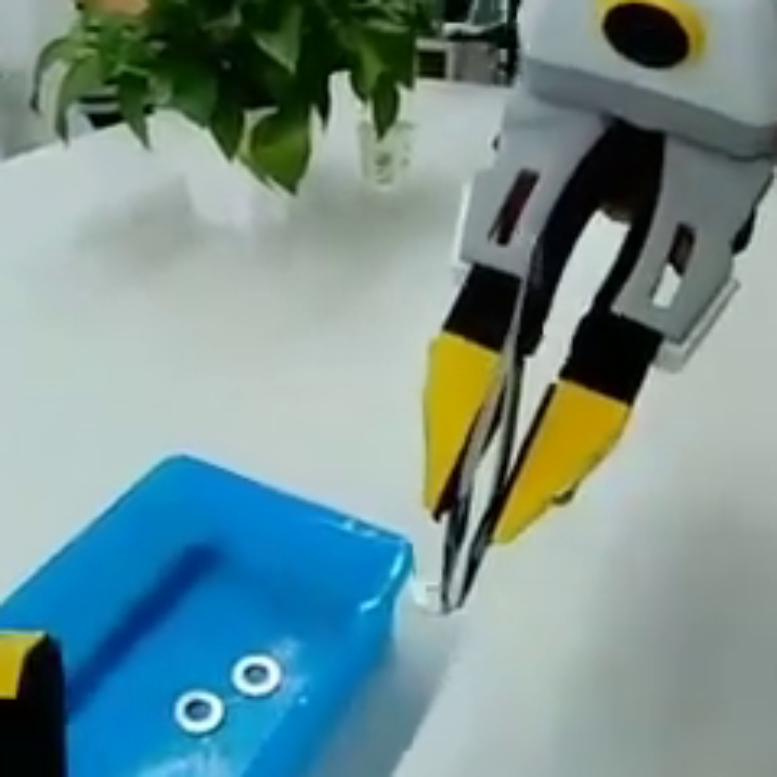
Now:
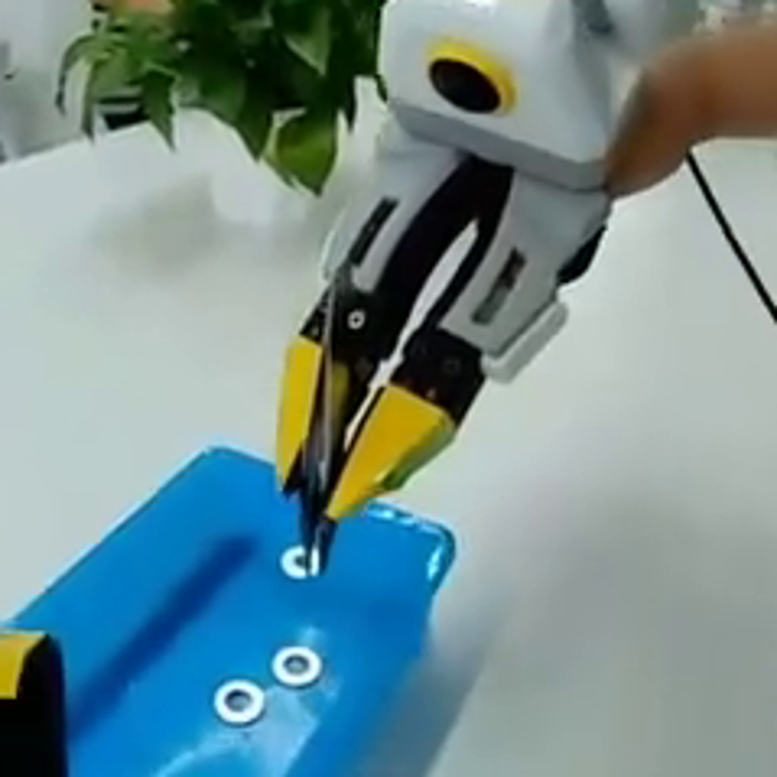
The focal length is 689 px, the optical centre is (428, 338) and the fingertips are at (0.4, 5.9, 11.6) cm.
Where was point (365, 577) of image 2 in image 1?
[325, 585]
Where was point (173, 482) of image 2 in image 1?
[134, 491]
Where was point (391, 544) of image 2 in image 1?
[349, 553]
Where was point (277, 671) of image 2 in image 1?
[237, 680]
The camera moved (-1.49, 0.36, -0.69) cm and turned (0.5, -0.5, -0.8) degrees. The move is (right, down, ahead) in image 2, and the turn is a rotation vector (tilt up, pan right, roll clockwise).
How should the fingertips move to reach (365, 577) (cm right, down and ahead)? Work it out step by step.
Match in image 1: (325, 585)
Lens distortion: small
Corrected for the turn = (325, 585) rotated by (-0.5, 0.5, 0.8) degrees = (327, 590)
Disparity in x = 327 − 365 = -38 px
Pixels from centre = 327 − 428 = -101 px
Depth = (focal length × move right − pixels from centre × move ahead) / disparity = (689 × (-1.49) − (-101) × (-0.69)) / (-38) = (-1026.61 − 69.69) / (-38) = -1096.3 / (-38) = 28.8 cm
Right of the camera ≈ -2.7 cm
Down from the camera ≈ 10.5 cm
From the fingertips = (right, down, depth) − fingertips = (-2.7, 10.5, 28.8) − (0.4, 5.9, 11.6) = (-3.1, 4.6, 17.2) cm
Would closing now pinch that exact spot? no
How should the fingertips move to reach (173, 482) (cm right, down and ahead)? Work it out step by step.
Match in image 1: (134, 491)
Lens distortion: too large to triangulate
Depth by eye ≈ 27.2 cm
Right of the camera ≈ -10.7 cm
Down from the camera ≈ 6.1 cm
From the fingertips = (right, down, depth) − fingertips = (-10.7, 6.1, 27.2) − (0.4, 5.9, 11.6) = (-11.1, 0.2, 15.6) cm
Would closing now pinch that exact spot? no
